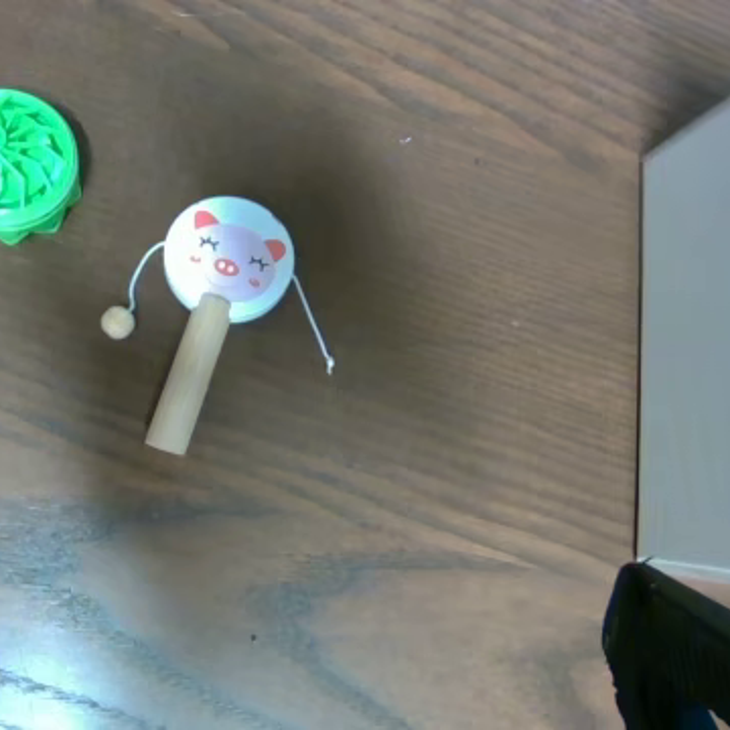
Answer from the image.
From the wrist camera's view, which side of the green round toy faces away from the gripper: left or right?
left
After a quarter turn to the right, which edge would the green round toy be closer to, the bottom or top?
top
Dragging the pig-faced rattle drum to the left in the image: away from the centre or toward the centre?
away from the centre
